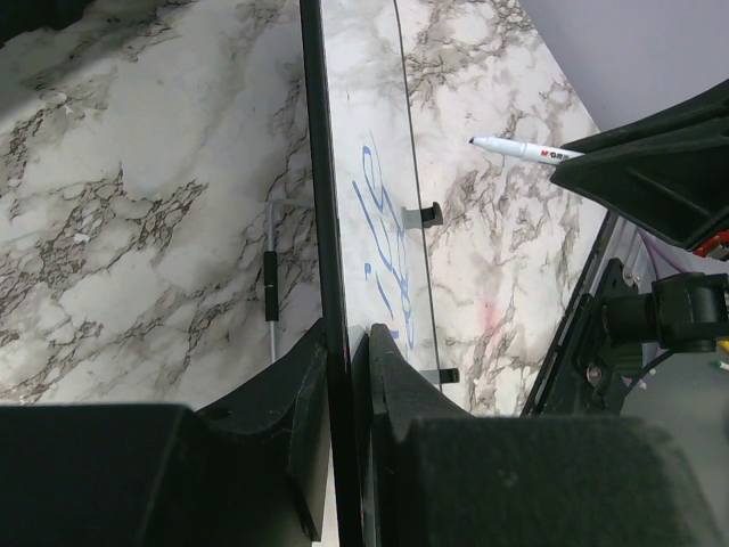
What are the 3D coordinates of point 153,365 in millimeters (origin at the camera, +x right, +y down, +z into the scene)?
(-139, 56, 288)

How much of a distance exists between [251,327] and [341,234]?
225 millimetres

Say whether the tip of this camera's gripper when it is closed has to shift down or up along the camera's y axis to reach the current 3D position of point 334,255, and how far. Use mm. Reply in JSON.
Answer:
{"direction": "up", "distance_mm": 25}

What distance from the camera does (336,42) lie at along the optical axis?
14.9cm

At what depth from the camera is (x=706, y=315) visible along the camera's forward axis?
46.8 cm

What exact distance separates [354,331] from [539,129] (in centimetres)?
57.3

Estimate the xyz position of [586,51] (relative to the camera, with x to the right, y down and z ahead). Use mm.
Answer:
(325, -337, 656)

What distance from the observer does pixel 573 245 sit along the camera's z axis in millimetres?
595

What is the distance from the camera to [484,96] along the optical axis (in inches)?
21.42

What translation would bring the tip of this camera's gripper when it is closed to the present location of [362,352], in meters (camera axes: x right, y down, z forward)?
(0.005, 0.003, -0.020)

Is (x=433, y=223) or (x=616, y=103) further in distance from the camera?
(x=616, y=103)

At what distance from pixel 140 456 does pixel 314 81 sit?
115 millimetres

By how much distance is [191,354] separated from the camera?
0.30m

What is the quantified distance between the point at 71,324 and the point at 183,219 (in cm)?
9.8

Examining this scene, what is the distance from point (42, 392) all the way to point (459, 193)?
0.40 meters

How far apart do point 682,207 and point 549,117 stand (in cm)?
43.8

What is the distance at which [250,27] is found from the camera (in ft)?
1.23

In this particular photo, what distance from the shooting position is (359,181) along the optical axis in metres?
0.16

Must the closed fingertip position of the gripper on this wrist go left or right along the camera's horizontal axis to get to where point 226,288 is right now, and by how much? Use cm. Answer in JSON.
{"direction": "left", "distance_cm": 9.6}

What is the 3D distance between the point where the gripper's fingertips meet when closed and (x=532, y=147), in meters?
0.17

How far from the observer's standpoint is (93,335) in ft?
0.90

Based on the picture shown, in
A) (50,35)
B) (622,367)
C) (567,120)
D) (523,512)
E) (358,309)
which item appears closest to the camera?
(523,512)

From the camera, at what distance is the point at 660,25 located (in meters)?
0.59

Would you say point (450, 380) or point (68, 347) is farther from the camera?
point (450, 380)

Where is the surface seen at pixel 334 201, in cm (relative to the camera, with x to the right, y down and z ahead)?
(-0.9, -2.1, 12.3)

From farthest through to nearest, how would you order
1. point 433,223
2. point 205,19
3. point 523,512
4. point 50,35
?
1. point 433,223
2. point 205,19
3. point 50,35
4. point 523,512

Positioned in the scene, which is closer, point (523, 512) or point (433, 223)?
point (523, 512)
